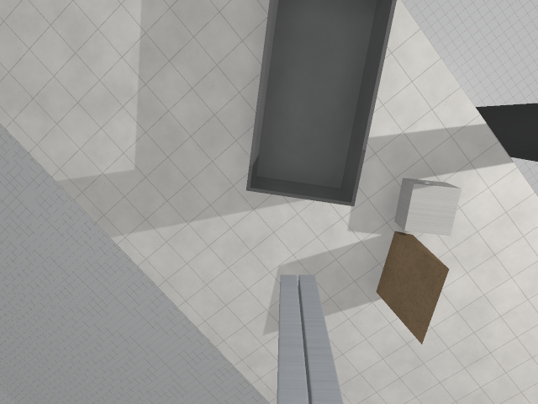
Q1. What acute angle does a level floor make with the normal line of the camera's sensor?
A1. 76 degrees

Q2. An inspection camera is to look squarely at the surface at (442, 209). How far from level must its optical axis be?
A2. 90 degrees

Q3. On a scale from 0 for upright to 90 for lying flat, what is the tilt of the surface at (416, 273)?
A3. 13 degrees

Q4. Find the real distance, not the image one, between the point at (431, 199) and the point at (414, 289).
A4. 0.123 meters

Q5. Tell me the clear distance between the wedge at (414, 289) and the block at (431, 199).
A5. 0.015 meters

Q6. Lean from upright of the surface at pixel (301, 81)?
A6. 90 degrees

